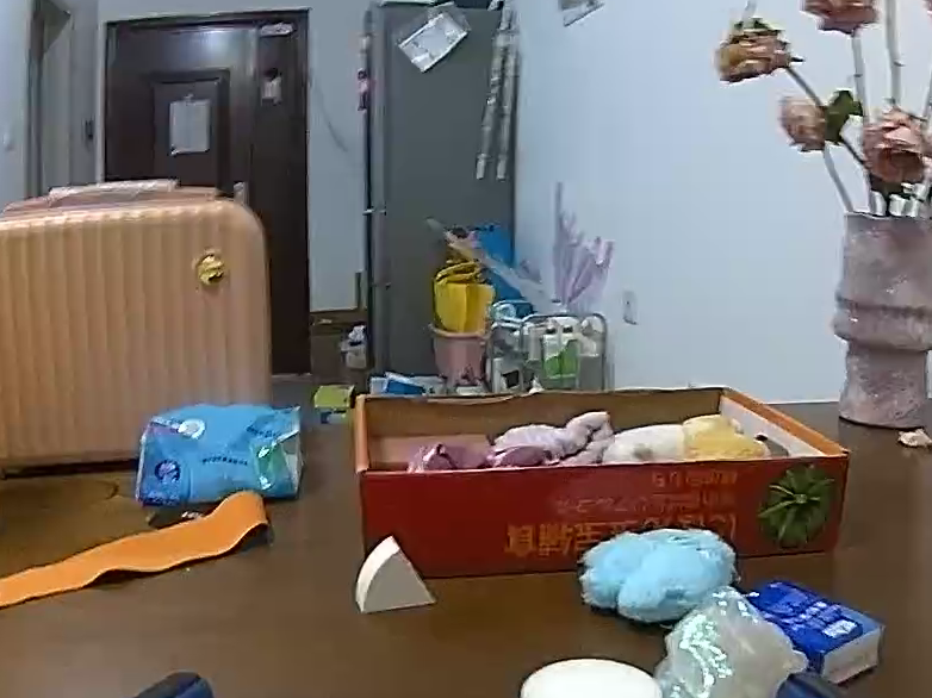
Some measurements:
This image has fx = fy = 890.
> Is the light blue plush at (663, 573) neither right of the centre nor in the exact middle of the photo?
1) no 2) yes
1
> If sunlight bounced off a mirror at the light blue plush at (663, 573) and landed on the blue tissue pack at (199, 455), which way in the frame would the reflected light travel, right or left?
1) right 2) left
2
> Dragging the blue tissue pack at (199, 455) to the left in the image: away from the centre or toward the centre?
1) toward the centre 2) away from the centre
2
